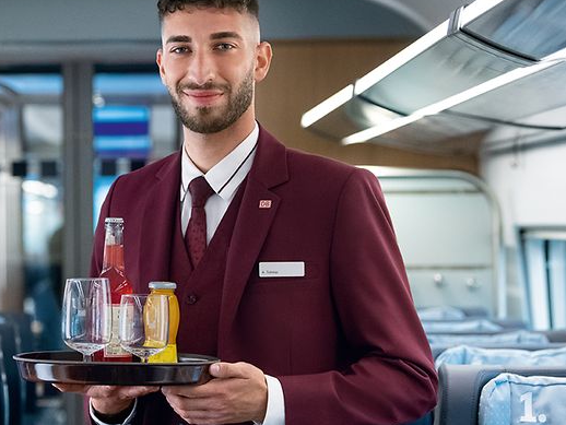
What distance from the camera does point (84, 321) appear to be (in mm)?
2122

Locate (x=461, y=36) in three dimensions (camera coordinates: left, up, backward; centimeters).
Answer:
(-62, 61, -404)

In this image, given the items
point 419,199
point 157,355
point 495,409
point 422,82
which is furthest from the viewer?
point 419,199

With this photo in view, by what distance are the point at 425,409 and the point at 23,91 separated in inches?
313

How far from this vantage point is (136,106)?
31.6ft

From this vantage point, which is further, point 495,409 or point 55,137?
point 55,137

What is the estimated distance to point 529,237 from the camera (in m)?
7.76

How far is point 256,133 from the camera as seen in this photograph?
2.27m

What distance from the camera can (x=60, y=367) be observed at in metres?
1.93

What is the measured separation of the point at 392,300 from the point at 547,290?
226 inches

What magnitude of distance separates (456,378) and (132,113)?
662 centimetres

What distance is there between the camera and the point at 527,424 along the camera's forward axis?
338 cm

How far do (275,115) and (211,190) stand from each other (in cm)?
654

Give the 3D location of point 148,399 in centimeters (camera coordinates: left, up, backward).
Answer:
(25, -35, -215)

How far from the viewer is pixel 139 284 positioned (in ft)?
7.12

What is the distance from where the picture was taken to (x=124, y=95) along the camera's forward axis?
9637mm

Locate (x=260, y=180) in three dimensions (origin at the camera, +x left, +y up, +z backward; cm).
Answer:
(4, 6, -216)

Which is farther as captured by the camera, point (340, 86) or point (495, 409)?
point (340, 86)

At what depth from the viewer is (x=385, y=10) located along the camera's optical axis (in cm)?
876

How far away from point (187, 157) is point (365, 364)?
0.54 meters

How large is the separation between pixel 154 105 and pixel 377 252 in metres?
7.74

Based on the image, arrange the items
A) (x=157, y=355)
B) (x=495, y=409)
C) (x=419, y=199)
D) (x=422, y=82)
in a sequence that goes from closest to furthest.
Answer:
1. (x=157, y=355)
2. (x=495, y=409)
3. (x=422, y=82)
4. (x=419, y=199)
